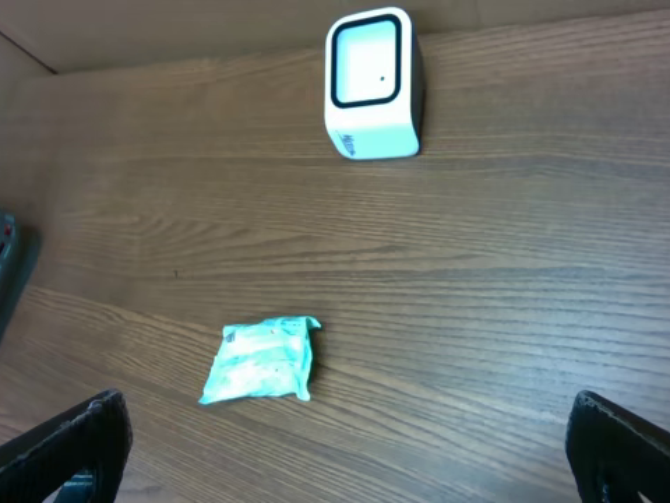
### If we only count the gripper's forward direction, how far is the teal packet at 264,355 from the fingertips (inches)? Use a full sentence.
Looking down the gripper's axis, the fingertips are behind the teal packet at 264,355 by 10.8 in.

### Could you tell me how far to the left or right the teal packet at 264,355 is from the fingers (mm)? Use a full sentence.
The side-to-side move that centers the gripper on the teal packet at 264,355 is 79 mm left.

